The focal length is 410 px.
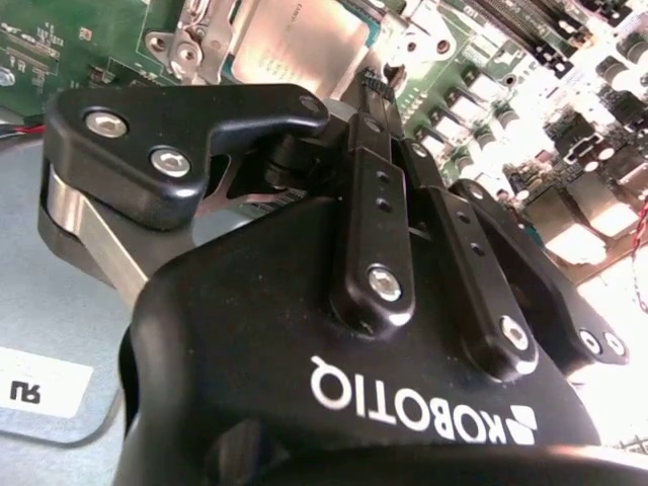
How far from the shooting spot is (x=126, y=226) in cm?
6.8

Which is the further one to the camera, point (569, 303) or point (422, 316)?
point (569, 303)

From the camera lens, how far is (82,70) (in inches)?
6.37

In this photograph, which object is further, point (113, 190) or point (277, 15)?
point (277, 15)

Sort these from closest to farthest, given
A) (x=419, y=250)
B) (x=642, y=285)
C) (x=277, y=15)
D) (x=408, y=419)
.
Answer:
(x=408, y=419)
(x=419, y=250)
(x=277, y=15)
(x=642, y=285)

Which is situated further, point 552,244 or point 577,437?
point 552,244

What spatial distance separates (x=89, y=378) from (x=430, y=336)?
0.116 meters

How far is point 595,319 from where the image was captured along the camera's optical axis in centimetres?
9.2

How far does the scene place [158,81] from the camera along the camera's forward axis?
0.540 ft

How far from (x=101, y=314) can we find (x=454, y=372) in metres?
0.129

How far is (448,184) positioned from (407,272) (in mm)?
135

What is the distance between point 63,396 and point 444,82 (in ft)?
0.576

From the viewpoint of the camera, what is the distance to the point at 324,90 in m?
0.157

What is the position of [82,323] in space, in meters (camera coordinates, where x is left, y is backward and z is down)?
(0.084, -0.139, 0.028)

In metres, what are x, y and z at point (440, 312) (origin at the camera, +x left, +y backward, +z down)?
(-0.021, -0.073, 0.013)

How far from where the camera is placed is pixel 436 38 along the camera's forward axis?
14.9cm

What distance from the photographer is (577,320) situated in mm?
87

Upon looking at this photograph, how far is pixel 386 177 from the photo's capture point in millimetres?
92

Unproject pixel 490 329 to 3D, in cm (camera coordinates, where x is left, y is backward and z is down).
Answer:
(-2.8, -6.6, 1.4)

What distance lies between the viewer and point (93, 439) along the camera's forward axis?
120 millimetres

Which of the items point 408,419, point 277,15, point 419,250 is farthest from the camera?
point 277,15

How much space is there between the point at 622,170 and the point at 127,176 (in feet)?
0.646

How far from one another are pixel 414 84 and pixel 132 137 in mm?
126
